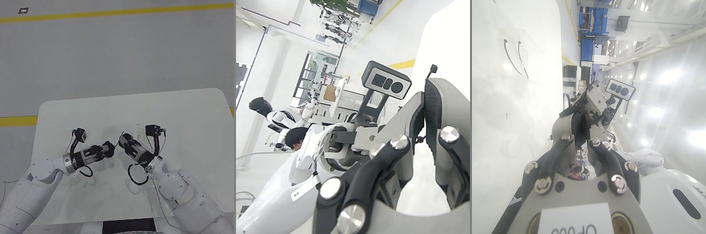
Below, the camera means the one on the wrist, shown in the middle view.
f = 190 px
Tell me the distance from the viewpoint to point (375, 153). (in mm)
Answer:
Point (375, 153) sits about 89 millimetres away.
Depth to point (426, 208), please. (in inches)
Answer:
I'd estimate 13.8 inches.
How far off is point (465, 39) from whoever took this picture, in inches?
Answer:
It's about 12.7 inches away.
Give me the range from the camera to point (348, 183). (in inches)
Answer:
I'd say 3.3 inches.
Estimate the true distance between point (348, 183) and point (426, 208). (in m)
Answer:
Estimated: 0.333 metres.
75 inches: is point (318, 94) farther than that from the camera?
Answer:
Yes
